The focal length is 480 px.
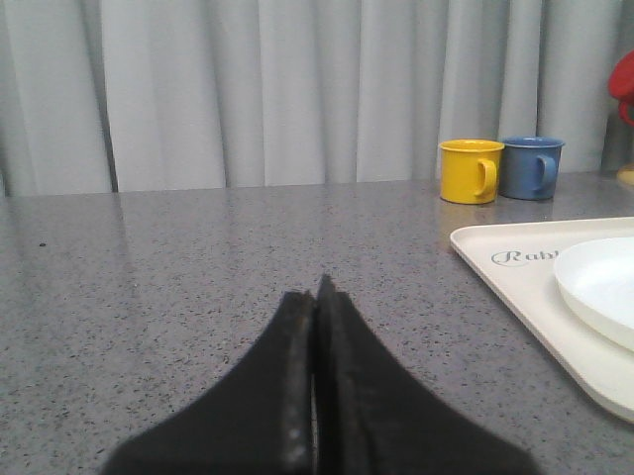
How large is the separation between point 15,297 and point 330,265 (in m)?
0.253

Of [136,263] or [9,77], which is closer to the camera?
[136,263]

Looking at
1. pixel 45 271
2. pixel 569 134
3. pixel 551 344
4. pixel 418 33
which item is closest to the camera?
pixel 551 344

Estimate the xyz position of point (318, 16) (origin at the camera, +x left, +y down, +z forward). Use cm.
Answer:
(-0.1, -26.7, 65.4)

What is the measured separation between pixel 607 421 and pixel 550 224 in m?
0.268

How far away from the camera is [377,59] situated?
0.662 meters

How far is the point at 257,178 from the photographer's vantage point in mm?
716

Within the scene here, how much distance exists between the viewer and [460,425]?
65 millimetres

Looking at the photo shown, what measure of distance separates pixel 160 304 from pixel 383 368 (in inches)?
12.39

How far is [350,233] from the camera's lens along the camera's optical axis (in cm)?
50.6

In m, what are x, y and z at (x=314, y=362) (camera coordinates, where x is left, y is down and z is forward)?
(0.001, 0.031, 0.101)

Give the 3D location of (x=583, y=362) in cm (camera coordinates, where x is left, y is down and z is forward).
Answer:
(-15.0, 8.3, 27.7)

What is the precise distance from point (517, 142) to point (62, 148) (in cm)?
60.9

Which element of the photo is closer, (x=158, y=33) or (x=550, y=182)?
(x=550, y=182)

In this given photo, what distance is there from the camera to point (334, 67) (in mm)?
678

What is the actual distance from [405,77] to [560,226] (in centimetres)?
30.8

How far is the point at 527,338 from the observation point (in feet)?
1.003

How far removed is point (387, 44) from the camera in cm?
65.8

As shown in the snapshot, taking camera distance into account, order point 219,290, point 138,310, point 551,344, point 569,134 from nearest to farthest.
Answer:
1. point 551,344
2. point 138,310
3. point 219,290
4. point 569,134

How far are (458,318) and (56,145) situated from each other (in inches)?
23.04

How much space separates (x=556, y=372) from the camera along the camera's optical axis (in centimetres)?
27.3

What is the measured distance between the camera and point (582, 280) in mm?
368

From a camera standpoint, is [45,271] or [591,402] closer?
[591,402]
